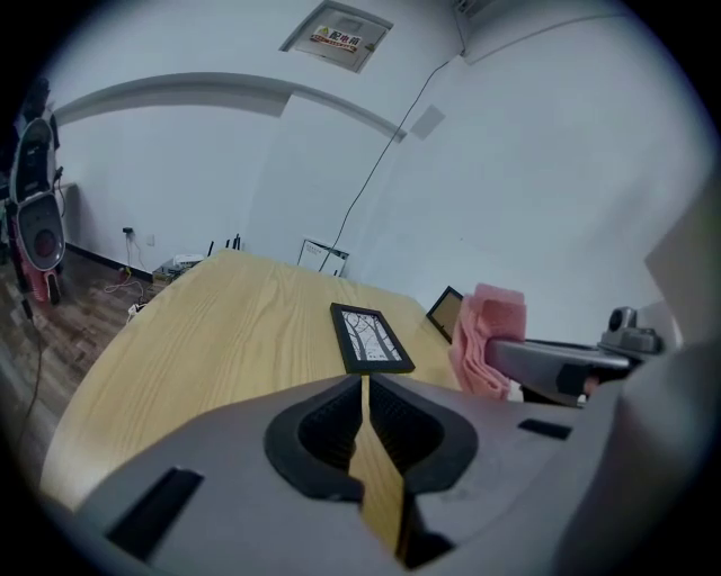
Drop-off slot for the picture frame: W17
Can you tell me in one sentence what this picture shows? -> A gripper's-eye view of a light wooden table in a white-walled room, with a dark-framed picture lying on it and a pink cloth held by another gripper on the right.
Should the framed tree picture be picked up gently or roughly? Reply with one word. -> Gently
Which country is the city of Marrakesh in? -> Morocco
Of the cloth at (x=474, y=347) and the spot at (x=310, y=351), which one is farther from the camera? -> the spot at (x=310, y=351)
How far is the spot at (x=402, y=402) from me, looking through this camera in cm? -> 7.4cm
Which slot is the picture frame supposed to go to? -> W17
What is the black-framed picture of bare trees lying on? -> The wooden table
